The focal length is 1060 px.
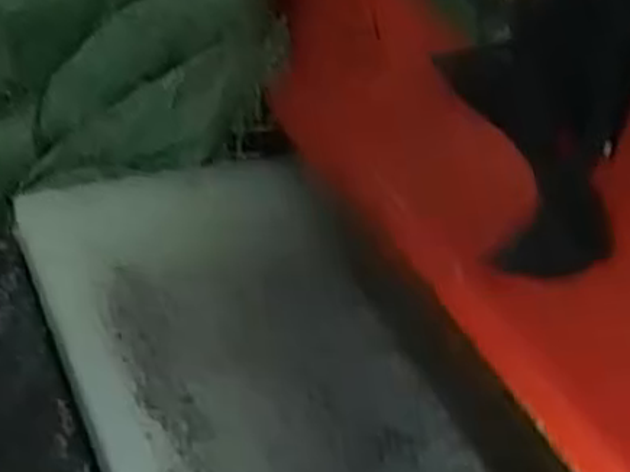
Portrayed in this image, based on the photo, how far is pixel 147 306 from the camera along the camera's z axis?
665 millimetres

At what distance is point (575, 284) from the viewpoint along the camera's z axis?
21.95 inches

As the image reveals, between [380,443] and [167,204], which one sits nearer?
[380,443]

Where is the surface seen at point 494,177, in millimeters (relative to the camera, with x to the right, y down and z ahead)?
(125, -41, 749)

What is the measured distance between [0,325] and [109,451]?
12.5 cm

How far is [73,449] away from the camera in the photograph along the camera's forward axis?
2.024 feet

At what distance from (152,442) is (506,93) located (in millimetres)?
380

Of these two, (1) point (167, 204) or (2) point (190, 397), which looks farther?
(1) point (167, 204)

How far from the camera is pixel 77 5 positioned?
732 millimetres

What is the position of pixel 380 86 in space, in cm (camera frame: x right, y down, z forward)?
(4.6, -10.6, 75.7)

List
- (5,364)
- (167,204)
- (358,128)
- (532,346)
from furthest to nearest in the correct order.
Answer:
(358,128) > (167,204) > (5,364) > (532,346)

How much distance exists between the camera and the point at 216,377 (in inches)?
25.28

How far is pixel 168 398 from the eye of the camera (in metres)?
0.609

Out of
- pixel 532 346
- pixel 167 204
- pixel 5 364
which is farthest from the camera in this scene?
pixel 167 204

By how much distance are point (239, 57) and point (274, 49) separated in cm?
2.4

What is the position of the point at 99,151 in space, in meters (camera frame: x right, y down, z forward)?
(-0.152, -0.059, 0.743)

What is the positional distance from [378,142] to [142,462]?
33.5cm

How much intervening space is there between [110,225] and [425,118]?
0.230 meters

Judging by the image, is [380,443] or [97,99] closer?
[380,443]

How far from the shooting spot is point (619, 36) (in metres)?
0.677

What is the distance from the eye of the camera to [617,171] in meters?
0.503

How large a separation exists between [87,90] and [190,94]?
71 mm

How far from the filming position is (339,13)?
738 mm
